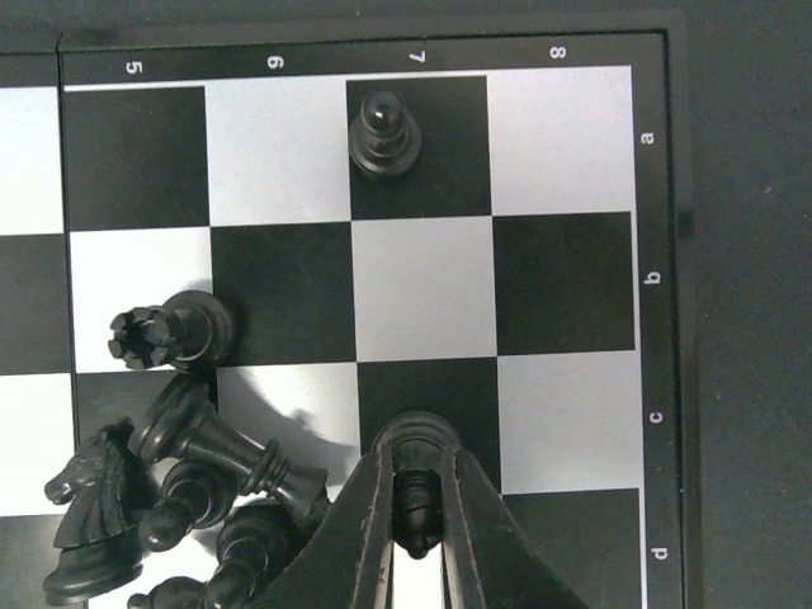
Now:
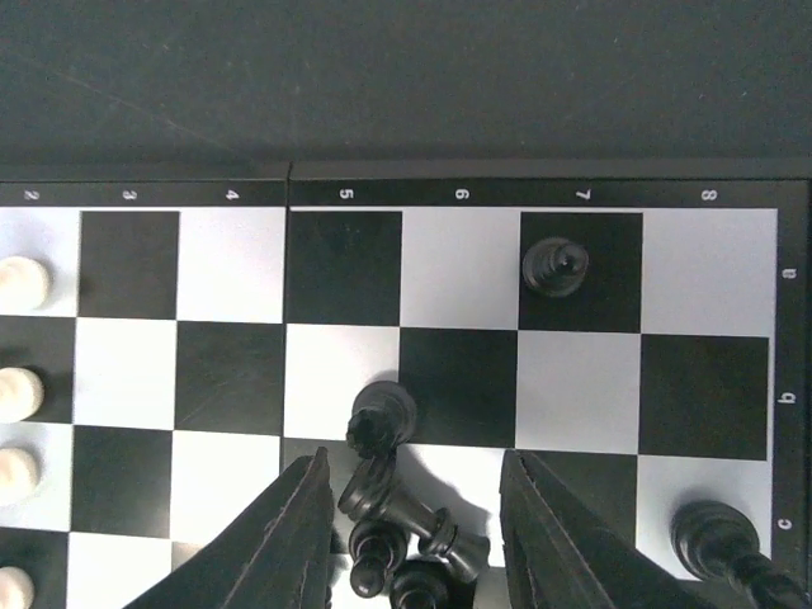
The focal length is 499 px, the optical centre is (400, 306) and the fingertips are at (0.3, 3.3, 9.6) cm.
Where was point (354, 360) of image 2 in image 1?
[156, 271]
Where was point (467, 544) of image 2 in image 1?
[297, 478]
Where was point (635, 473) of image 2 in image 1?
[495, 378]
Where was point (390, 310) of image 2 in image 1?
[196, 207]
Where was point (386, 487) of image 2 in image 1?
[184, 414]
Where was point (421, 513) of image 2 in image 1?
[240, 445]
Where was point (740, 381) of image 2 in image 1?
[602, 263]
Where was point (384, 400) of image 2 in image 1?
[187, 311]
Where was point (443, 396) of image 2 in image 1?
[268, 307]
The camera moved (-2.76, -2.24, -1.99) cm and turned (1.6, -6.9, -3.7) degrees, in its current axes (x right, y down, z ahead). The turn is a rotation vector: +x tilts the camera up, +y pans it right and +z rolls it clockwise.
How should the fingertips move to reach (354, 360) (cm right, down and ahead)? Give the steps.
In image 1: (156, 271)
Lens distortion: small
Corrected for the turn = (156, 271) rotated by (-1.6, 6.9, 3.7) degrees = (229, 273)
Parallax in x = 229 - 354 = -125 px
Pixels from centre = 229 - 400 = -171 px
Depth = (focal length · move right - pixels from centre · move ahead) / parallax = (499 · (-2.76) - (-171) · (-1.99)) / (-125) = (-1377.24 - 340.29) / (-125) = -1717.53 / (-125) = 13.7 cm
Right of the camera = (x - centre x) · depth / focal length = (354 - 400) · 13.7 / 499 = -1.3 cm
Down from the camera = (y - centre y) · depth / focal length = (360 - 306) · 13.7 / 499 = 1.5 cm
From the fingertips = (right, down, depth) - fingertips = (-1.3, 1.5, 13.7) - (0.3, 3.3, 9.6) = (-1.6, -1.8, 4.1) cm
Between the fingers? no
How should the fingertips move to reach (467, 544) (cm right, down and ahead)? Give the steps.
In image 1: (297, 478)
Lens distortion: small
Corrected for the turn = (297, 478) rotated by (-1.6, 6.9, 3.7) degrees = (347, 485)
Parallax in x = 347 - 467 = -120 px
Pixels from centre = 347 - 400 = -53 px
Depth = (focal length · move right - pixels from centre · move ahead) / parallax = (499 · (-2.76) - (-53) · (-1.99)) / (-120) = (-1377.24 - 105.47) / (-120) = -1482.71 / (-120) = 12.4 cm
Right of the camera = (x - centre x) · depth / focal length = (467 - 400) · 12.4 / 499 = 1.7 cm
Down from the camera = (y - centre y) · depth / focal length = (544 - 306) · 12.4 / 499 = 5.9 cm
From the fingertips = (right, down, depth) - fingertips = (1.7, 5.9, 12.4) - (0.3, 3.3, 9.6) = (1.4, 2.6, 2.8) cm
Between the fingers? no
